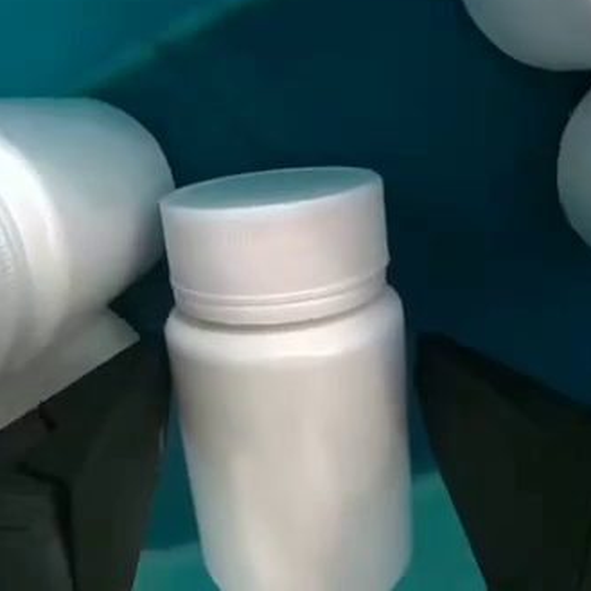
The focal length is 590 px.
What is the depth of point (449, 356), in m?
0.094
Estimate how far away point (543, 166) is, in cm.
10.5
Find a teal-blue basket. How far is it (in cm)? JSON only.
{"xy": [293, 54], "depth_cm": 10.6}
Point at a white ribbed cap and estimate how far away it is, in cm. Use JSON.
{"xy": [273, 232], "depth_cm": 8.1}
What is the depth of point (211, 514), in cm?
9.5
